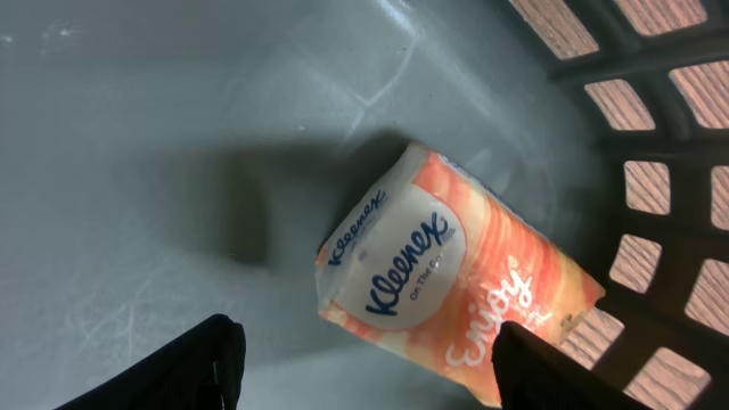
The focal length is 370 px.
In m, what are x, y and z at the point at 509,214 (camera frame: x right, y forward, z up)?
(0.040, 0.103, -0.002)

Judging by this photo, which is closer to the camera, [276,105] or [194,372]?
[194,372]

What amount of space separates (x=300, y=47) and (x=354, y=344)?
0.097 metres

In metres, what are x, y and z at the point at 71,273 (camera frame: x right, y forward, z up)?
(-0.084, 0.104, -0.019)

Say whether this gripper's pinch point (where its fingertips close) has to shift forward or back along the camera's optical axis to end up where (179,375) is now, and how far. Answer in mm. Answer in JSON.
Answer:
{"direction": "back", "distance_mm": 26}

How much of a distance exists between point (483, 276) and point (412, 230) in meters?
0.024

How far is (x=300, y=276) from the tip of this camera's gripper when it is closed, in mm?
33

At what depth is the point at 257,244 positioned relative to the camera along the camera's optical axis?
11.4 centimetres

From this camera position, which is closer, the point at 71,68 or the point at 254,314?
the point at 71,68

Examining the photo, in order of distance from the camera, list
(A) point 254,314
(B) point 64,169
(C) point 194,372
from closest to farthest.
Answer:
(C) point 194,372 < (B) point 64,169 < (A) point 254,314

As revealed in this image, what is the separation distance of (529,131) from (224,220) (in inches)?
3.86

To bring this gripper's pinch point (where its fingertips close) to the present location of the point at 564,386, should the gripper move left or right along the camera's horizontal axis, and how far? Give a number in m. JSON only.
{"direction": "right", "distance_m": 0.036}

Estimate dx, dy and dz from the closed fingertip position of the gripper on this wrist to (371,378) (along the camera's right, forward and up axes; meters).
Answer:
(0.003, 0.039, -0.029)

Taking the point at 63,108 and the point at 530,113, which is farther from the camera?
the point at 530,113

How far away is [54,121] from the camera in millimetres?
94

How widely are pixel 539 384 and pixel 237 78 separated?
0.103 meters

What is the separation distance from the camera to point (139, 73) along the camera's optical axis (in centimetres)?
9.6

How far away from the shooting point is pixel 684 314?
10.0cm

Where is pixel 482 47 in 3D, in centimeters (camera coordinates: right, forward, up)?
(3.4, 10.7, 4.6)

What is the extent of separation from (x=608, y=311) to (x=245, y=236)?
0.116m

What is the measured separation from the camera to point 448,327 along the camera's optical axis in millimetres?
100

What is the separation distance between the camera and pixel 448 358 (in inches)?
4.05

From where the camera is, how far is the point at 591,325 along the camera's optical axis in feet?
0.377

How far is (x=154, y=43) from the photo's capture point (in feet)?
0.310

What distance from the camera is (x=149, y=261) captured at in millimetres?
108

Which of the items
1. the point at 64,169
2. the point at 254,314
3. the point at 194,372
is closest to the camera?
the point at 194,372
